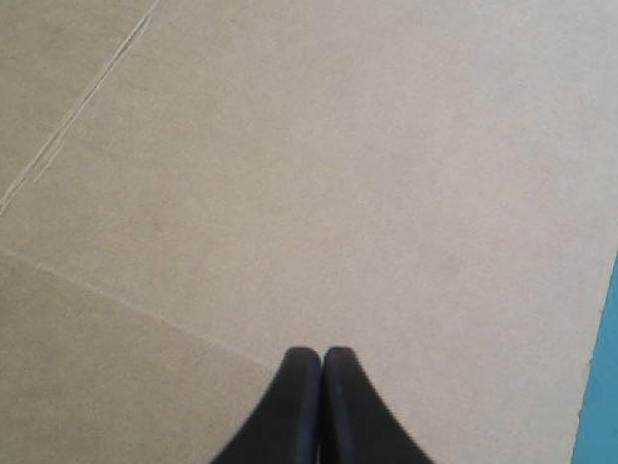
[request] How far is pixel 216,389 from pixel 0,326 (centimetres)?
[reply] 9.8 cm
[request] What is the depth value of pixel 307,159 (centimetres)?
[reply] 31.9 cm
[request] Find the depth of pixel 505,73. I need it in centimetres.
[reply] 35.0 cm
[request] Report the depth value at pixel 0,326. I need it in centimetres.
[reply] 27.3 cm
